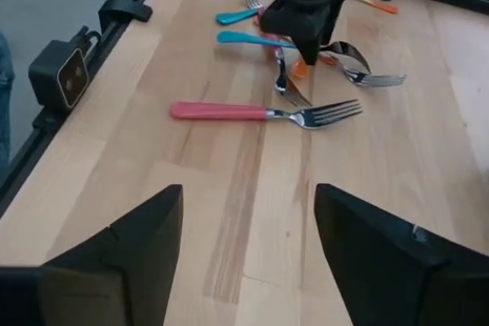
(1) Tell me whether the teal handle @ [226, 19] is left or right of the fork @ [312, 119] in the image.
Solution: left
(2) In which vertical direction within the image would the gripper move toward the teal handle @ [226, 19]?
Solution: up
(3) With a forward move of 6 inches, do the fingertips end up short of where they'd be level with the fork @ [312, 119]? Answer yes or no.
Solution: yes
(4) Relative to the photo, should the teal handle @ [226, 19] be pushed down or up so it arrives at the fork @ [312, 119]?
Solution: down
